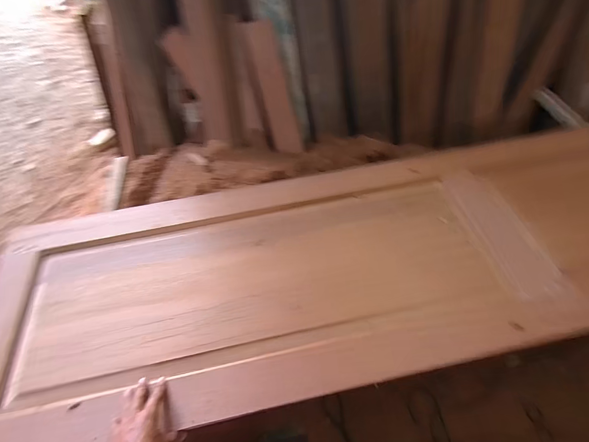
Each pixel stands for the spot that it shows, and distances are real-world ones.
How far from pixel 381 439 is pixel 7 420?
3.953 ft

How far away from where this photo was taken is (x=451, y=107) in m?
1.33

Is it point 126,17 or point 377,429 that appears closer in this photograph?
point 126,17

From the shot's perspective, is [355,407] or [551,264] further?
[355,407]

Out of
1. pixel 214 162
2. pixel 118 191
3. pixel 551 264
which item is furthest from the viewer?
pixel 214 162

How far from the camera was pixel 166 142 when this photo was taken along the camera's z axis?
1.35 m

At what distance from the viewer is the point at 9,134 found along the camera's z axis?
2127 mm

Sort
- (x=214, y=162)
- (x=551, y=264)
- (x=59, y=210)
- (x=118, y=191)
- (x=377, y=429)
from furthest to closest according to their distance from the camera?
(x=59, y=210), (x=377, y=429), (x=214, y=162), (x=118, y=191), (x=551, y=264)

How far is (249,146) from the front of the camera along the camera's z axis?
1.22 metres

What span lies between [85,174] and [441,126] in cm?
195.2

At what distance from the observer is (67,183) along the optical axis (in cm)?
186.4

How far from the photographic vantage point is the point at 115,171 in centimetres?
105.8

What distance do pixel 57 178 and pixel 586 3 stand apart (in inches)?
103.38

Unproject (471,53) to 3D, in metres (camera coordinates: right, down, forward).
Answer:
(0.707, -0.667, 1.262)

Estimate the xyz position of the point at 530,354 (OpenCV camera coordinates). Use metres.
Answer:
(1.050, 0.591, 1.404)

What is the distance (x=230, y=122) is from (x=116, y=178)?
44.5 cm

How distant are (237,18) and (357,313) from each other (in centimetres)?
101.1

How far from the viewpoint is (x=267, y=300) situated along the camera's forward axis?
797 millimetres

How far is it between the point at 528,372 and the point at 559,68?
4.153 ft

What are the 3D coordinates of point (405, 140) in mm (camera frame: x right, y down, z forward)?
(482, -350, 1369)

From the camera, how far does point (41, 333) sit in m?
0.75

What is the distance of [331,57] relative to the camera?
45.24 inches

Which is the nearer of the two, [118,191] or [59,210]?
[118,191]
